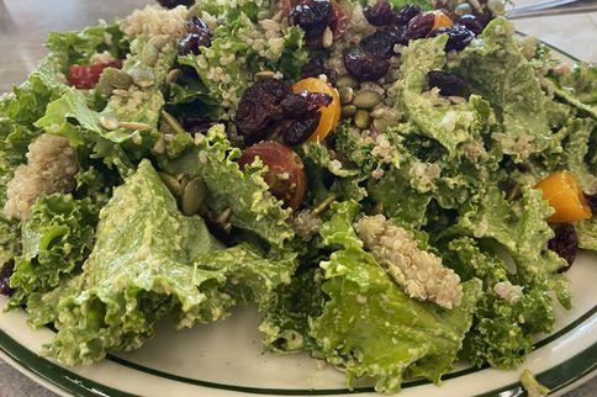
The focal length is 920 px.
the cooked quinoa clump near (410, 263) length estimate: 5 centimetres
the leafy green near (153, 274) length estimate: 9 centimetres
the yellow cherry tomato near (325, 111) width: 2 centimetres
